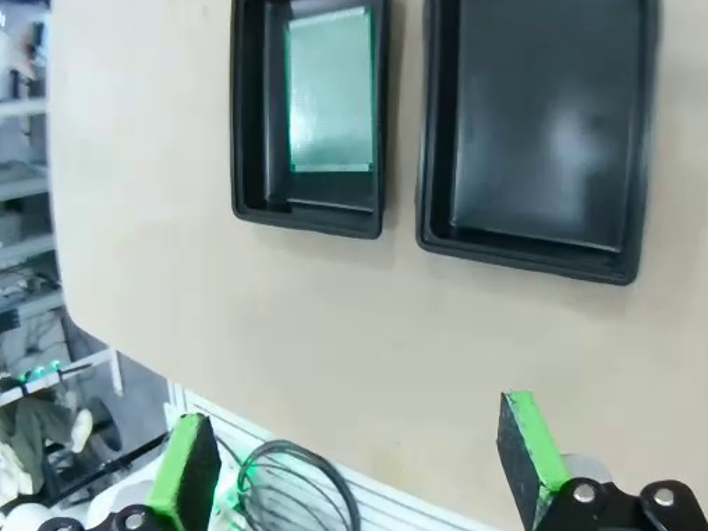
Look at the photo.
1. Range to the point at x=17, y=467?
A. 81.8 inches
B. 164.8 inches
A.
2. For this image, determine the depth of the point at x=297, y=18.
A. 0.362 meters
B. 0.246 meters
A.
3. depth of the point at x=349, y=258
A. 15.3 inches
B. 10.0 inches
A.
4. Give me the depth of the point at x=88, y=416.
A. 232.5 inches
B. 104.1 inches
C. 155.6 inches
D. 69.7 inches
B.
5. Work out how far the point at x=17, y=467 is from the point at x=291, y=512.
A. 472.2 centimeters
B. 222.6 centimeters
B.
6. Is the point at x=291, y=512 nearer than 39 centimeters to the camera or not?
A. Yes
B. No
B.
